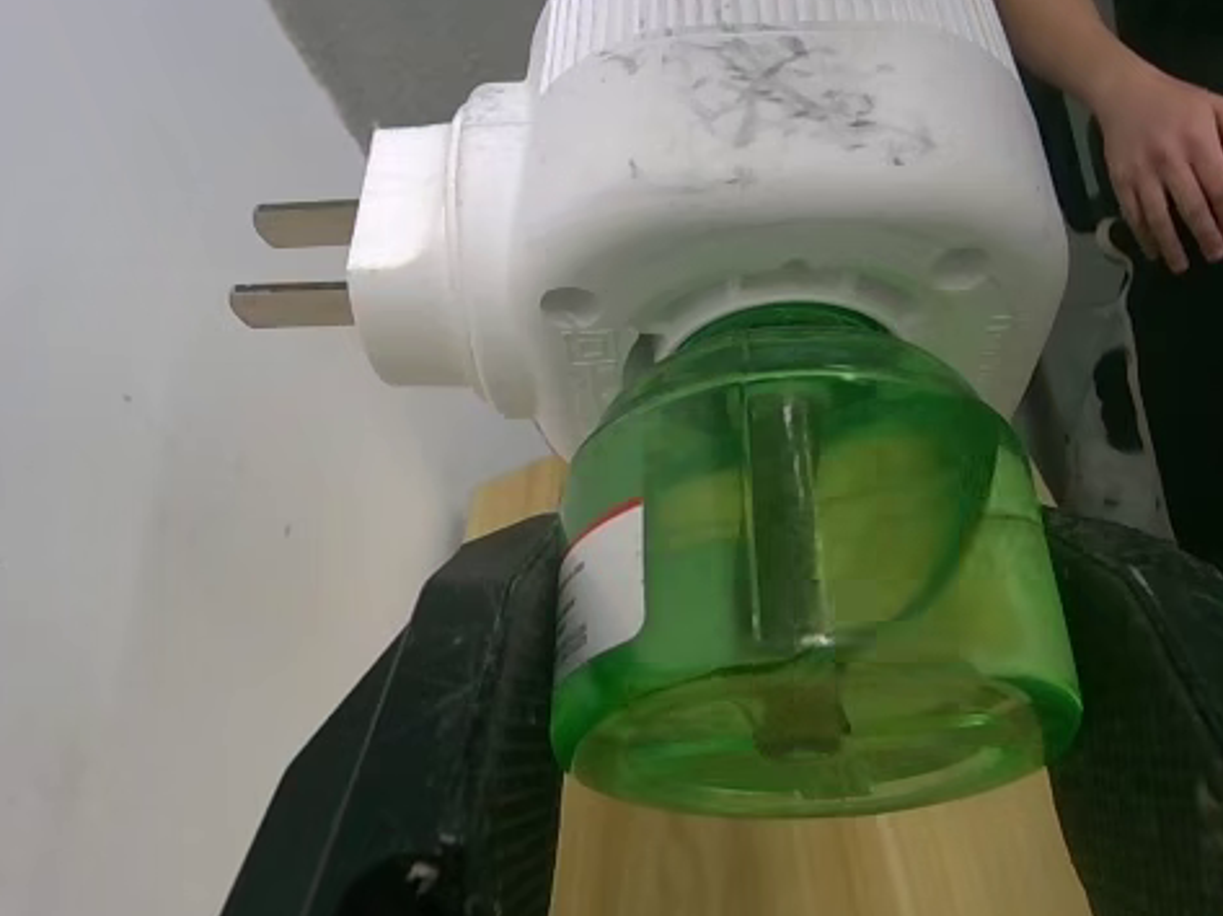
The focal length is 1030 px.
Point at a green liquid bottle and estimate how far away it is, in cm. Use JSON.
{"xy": [810, 611], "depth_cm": 6.5}
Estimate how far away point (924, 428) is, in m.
0.075
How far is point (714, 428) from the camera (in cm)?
7.5
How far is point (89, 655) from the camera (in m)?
0.313
